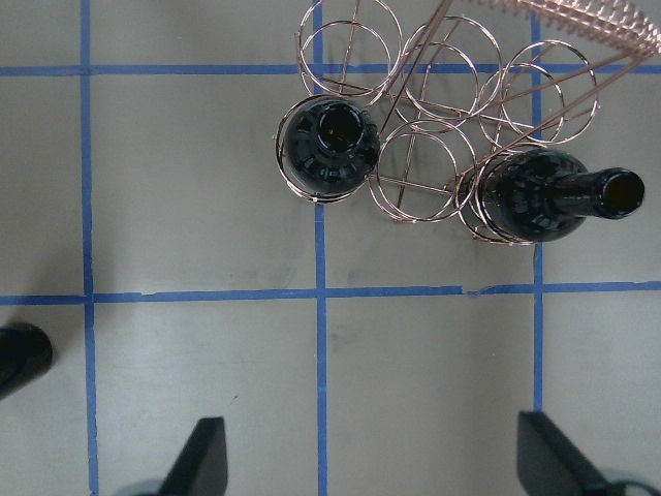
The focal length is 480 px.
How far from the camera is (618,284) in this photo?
0.527 m

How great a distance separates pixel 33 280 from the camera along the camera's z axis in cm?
49.8

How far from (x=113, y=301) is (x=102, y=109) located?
0.660 ft

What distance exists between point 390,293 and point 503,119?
0.224 metres

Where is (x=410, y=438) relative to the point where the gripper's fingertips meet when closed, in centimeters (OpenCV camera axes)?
(7.0, 15.1, 36.1)

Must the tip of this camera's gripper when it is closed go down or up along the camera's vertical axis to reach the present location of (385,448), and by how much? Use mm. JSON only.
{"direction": "down", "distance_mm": 162}

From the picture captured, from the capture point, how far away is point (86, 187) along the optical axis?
498 millimetres

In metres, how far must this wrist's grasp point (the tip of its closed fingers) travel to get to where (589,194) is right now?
0.205

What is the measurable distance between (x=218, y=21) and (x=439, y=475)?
542mm

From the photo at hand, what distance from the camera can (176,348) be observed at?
0.506 meters

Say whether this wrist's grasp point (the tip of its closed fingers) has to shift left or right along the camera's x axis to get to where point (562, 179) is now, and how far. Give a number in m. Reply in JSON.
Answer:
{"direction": "right", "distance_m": 0.140}

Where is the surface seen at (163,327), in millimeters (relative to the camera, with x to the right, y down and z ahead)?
(-183, 87, 505)

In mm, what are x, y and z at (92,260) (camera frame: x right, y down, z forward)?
(-256, 17, 500)

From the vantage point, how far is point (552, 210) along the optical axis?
1.096 ft

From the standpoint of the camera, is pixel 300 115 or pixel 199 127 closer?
pixel 300 115

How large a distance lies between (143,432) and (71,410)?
78 mm

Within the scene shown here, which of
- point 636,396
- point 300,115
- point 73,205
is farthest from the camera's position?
point 636,396

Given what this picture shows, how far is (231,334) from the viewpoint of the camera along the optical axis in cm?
50.9

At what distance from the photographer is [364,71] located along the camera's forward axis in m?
0.508

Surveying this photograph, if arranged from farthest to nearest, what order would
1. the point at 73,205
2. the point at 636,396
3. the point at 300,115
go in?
the point at 636,396 → the point at 73,205 → the point at 300,115

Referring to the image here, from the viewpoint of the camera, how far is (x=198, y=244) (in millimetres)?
505

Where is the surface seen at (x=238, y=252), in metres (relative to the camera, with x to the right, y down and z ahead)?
(-0.105, 0.008, 0.507)

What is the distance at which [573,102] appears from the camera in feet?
1.685

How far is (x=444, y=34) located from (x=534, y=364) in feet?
1.218

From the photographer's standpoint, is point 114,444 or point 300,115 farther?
point 114,444

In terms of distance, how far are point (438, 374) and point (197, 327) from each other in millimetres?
264

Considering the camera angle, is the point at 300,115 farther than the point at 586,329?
No
